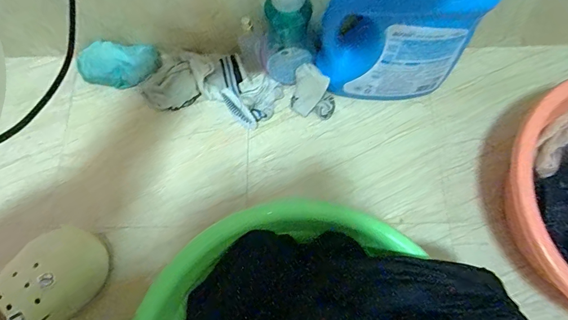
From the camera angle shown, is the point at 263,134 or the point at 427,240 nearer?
the point at 427,240

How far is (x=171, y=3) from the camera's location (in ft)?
1.686

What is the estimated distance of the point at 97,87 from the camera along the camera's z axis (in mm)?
596

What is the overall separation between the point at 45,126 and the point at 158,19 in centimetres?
25.4

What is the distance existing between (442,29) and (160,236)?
467 millimetres

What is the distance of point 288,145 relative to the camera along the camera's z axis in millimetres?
566

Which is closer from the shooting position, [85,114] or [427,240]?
[427,240]

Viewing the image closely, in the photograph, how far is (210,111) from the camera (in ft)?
1.915

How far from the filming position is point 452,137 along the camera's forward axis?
0.559 metres

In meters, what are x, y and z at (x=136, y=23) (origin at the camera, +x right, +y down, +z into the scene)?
(-0.228, -0.211, 0.554)

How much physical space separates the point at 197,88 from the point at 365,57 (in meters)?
0.266

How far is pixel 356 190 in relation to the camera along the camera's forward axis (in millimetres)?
541

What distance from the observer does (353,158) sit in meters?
0.556

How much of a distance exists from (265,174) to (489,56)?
0.419 meters

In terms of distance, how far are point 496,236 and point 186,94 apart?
517 millimetres

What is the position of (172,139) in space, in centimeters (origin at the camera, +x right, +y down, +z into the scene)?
(-17.9, -3.3, 57.5)

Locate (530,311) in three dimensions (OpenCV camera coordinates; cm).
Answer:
(32.9, 20.2, 47.9)

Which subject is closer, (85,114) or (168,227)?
(168,227)

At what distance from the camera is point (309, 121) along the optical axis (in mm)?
574

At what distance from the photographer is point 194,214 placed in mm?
541

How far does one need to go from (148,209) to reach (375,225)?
13.41 inches
